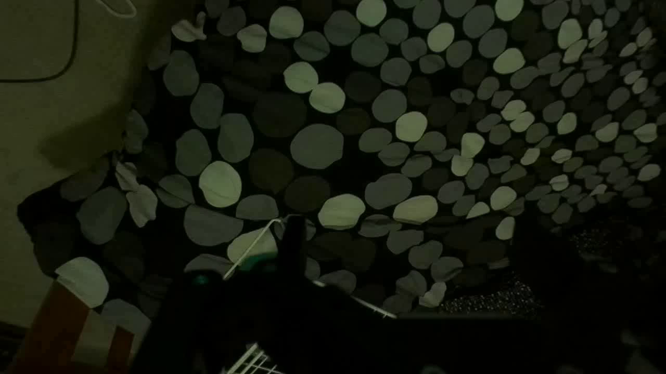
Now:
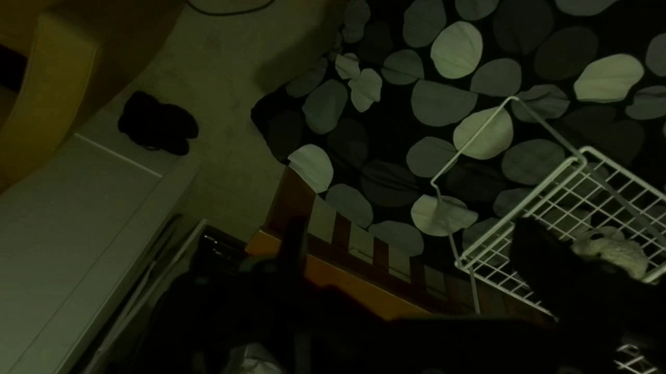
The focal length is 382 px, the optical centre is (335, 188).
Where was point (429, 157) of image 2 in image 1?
[206, 271]
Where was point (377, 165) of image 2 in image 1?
[155, 280]
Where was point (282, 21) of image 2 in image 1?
[76, 93]
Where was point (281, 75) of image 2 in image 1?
[76, 147]
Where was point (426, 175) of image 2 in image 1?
hidden
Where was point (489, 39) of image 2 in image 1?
[246, 179]
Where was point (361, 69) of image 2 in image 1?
[139, 184]
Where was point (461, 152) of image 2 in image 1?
[237, 264]
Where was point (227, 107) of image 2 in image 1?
[2, 179]
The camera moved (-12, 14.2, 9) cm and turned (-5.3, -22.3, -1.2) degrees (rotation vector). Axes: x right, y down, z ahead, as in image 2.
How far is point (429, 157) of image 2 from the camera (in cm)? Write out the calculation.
In image 1: (206, 271)
Lens distortion: small
Corrected for the turn = (206, 271) rotated by (5.3, 22.3, 1.2) degrees = (359, 230)
Disparity in y = 230 - 157 = 73 px
Pixels from centre = 230 - 188 = 42 px
Depth = (focal length * move down - pixels from centre * move ahead) / disparity = (382 * 14.2 - 42 * 9) / 73 = (5424.4 - 378) / 73 = 5046.4 / 73 = 69.1 cm
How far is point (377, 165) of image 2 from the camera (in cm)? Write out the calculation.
In image 1: (155, 280)
Lens distortion: small
Corrected for the turn = (155, 280) rotated by (5.3, 22.3, 1.2) degrees = (316, 234)
Disparity in y = 234 - 165 = 69 px
Pixels from centre = 234 - 188 = 46 px
Depth = (focal length * move down - pixels from centre * move ahead) / disparity = (382 * 14.2 - 46 * 9) / 69 = (5424.4 - 414) / 69 = 5010.4 / 69 = 72.6 cm
